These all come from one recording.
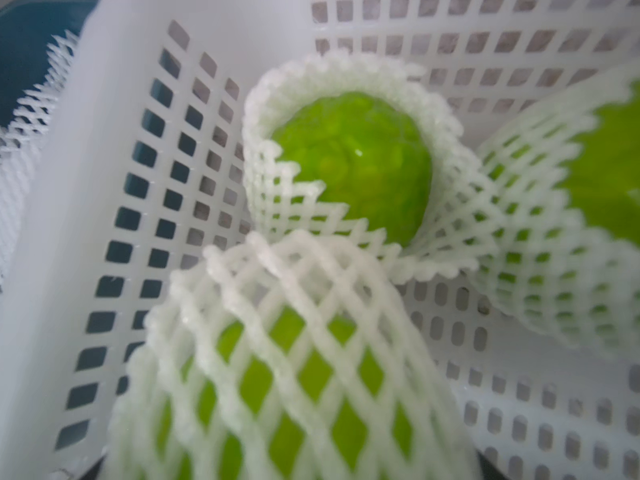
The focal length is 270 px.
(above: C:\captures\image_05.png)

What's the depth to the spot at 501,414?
about 131 mm
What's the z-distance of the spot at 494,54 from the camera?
about 115 mm
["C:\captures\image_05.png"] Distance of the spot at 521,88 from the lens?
about 125 mm
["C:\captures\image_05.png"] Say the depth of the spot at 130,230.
about 80 mm
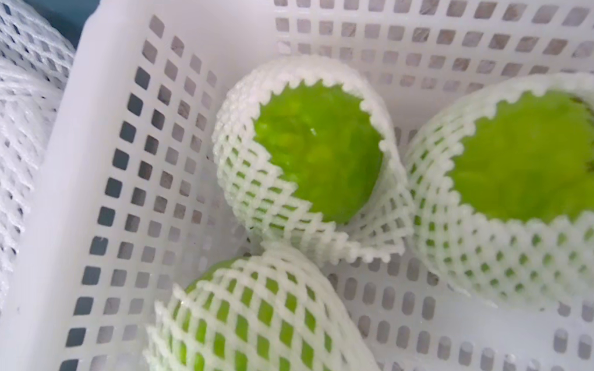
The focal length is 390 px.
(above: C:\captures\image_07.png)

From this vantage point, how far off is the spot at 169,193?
about 161 mm
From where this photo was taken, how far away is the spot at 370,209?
about 161 mm
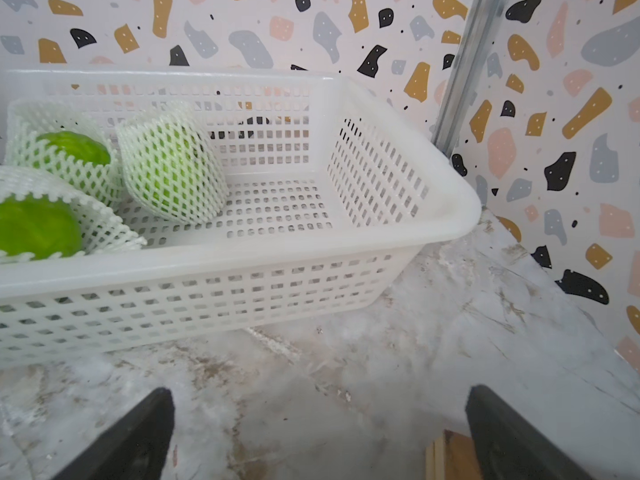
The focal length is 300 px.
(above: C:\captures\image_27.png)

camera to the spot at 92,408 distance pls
about 172 mm
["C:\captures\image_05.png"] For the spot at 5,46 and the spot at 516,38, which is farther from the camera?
the spot at 5,46
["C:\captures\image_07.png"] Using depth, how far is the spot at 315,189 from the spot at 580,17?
about 117 mm
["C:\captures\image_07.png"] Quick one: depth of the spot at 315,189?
about 147 mm
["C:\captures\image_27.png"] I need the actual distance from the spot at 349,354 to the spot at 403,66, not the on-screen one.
about 409 mm
